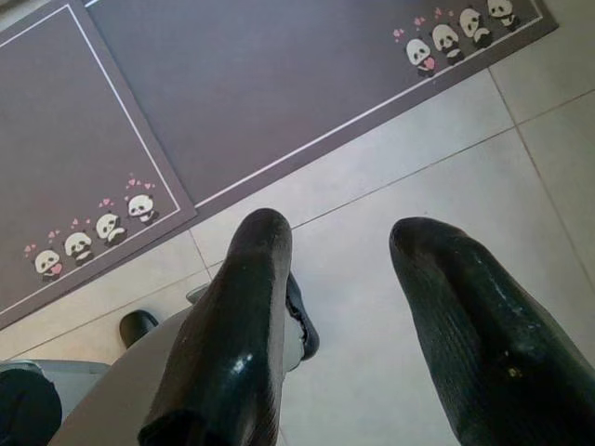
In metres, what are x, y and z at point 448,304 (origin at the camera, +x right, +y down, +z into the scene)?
(0.028, 0.016, 0.069)

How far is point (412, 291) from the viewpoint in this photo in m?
0.088

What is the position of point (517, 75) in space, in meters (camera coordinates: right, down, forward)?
(0.359, -0.235, 0.612)

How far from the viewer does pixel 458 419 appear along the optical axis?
0.236 feet

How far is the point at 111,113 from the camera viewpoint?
64.7cm

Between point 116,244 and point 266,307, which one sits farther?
point 116,244

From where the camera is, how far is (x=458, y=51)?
615 mm

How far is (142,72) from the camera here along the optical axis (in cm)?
64.4

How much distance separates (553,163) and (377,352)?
0.425 meters

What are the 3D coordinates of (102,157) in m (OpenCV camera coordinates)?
(-0.338, -0.107, 0.649)

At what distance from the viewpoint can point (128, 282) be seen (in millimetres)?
655

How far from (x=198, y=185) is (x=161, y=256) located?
0.460 feet

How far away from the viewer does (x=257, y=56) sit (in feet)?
2.074

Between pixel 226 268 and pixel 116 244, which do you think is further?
pixel 116 244

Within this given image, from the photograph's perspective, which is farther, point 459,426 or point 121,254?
point 121,254

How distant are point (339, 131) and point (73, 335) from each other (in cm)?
58.6

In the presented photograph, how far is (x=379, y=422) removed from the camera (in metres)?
0.636

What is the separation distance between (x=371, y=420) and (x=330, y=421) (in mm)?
69

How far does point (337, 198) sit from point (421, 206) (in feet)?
0.464

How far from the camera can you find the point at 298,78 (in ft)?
2.066

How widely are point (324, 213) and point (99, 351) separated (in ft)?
1.526
